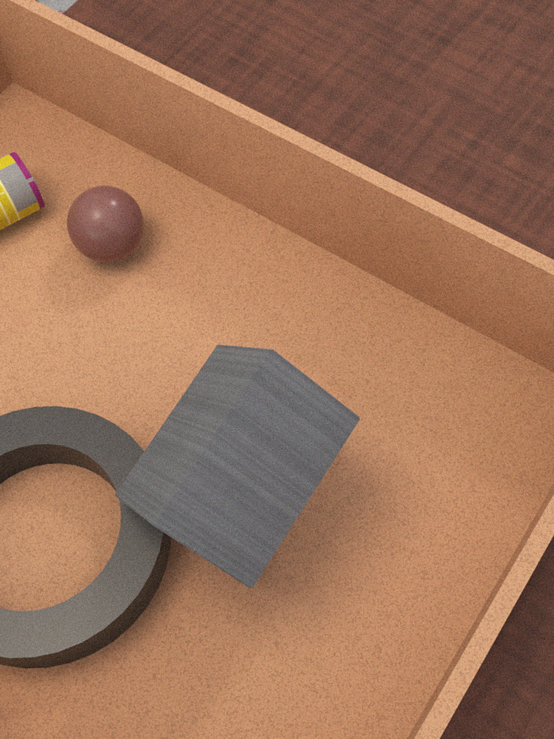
**Checking: how far is the ball at (105,224) from my camera right now? Use meters. Leave out the unit.**
0.468

**I'm curious how wide the ball at (105,224) is. Use meters. Leave out the unit.**
0.039

**Find the distance between the box at (239,459) and the camera. Use meters. Leave out the unit.**
0.356

